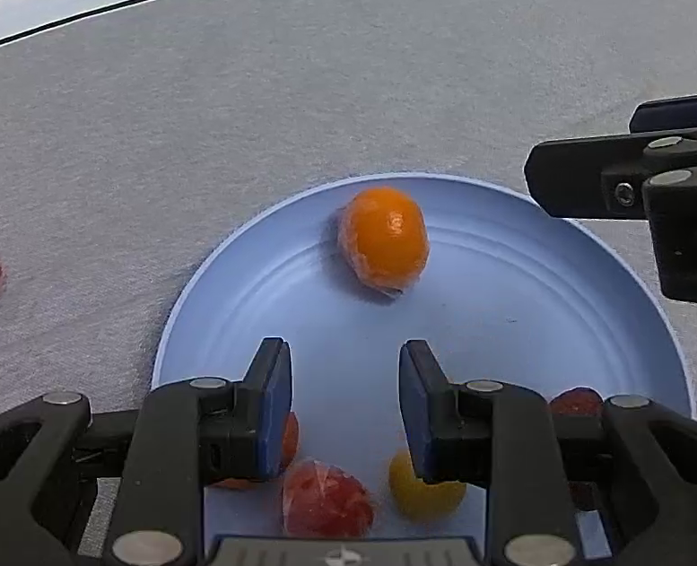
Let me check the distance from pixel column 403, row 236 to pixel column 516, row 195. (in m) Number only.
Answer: 0.058
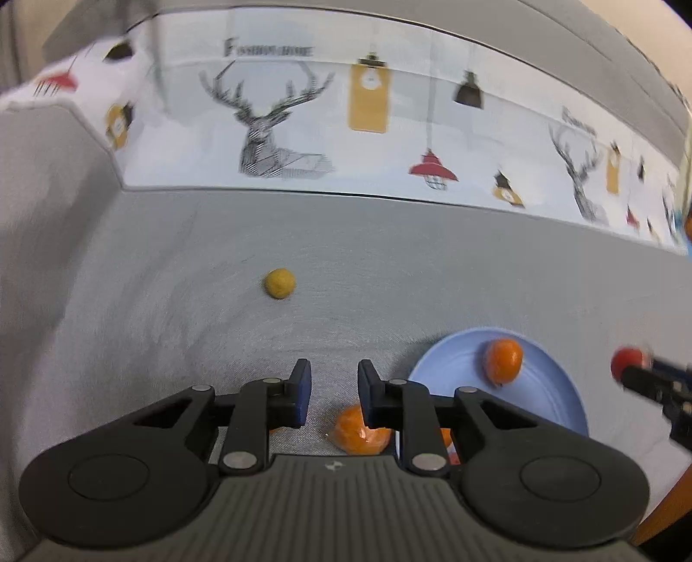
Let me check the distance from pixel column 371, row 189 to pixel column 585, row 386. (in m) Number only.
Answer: 0.362
